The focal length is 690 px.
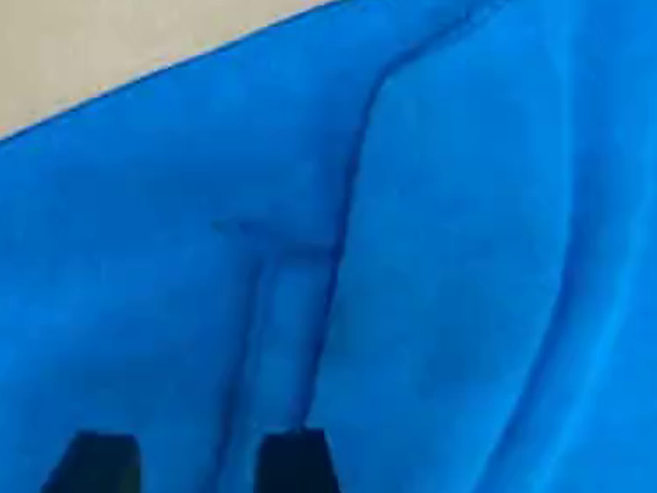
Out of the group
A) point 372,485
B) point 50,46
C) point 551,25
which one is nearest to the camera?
point 50,46

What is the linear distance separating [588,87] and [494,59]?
34 millimetres

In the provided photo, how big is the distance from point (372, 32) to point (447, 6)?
2.6cm

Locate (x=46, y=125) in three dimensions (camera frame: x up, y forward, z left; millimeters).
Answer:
(38, 207, 89)

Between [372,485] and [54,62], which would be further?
[372,485]

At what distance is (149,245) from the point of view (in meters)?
0.221

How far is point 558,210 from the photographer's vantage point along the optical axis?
0.244 metres

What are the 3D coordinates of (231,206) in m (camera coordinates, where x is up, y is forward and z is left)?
(0.013, 0.224, 0.032)

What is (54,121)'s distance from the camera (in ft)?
0.680

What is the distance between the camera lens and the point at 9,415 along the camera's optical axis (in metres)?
0.220

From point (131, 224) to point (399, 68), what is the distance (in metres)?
0.100

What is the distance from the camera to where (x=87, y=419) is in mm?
226

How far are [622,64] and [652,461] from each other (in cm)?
15.0

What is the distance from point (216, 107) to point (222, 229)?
4.0 cm

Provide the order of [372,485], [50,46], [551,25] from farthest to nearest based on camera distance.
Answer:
[372,485], [551,25], [50,46]

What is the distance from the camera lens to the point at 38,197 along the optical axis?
0.210 meters

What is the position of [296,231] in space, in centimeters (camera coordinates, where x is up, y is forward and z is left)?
(0.5, 23.1, 1.1)

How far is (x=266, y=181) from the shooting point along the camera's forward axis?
0.225 metres

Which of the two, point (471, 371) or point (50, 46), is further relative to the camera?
point (471, 371)

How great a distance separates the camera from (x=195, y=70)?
21.3 centimetres

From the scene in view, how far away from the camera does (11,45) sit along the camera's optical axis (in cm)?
20.3

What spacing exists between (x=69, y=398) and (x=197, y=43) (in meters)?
0.125

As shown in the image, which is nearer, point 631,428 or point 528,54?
point 528,54
